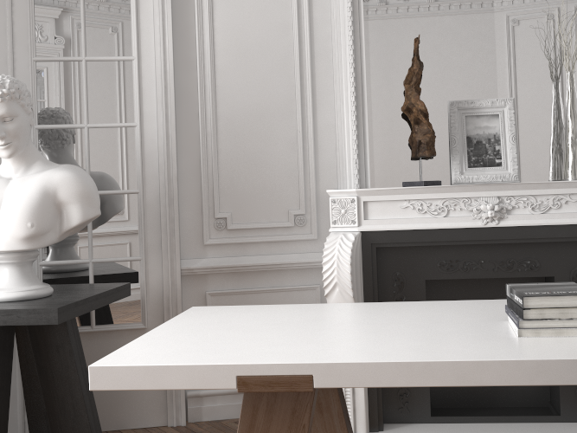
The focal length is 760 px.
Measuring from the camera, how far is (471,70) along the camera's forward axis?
12.7 feet

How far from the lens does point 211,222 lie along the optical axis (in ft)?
13.0

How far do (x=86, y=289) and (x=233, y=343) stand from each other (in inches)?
60.7

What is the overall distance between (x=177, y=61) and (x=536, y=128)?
186 cm

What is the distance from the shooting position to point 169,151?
12.6ft

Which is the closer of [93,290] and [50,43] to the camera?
[93,290]

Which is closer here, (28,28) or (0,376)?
(0,376)

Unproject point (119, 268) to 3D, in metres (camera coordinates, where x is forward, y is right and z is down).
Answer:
(3.85, -0.83, 0.25)

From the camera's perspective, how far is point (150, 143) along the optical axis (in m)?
3.85

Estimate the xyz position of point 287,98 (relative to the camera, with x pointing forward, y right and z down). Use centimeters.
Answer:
(398, 0, -62)

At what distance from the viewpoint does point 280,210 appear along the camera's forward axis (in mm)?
3998

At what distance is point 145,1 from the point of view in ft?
12.5

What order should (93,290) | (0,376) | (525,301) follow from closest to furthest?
(525,301), (0,376), (93,290)

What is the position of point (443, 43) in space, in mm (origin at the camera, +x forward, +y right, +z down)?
(3874, 799, -891)

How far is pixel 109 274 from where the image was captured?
3849 mm

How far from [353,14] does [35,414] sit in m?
2.44

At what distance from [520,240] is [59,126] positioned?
228cm

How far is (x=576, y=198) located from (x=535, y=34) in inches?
36.1

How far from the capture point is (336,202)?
3.63 meters

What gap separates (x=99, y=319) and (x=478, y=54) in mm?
2324

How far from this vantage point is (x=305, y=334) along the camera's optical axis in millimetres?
2123

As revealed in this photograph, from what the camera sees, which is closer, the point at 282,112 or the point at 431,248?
the point at 431,248

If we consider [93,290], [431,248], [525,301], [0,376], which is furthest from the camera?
[431,248]
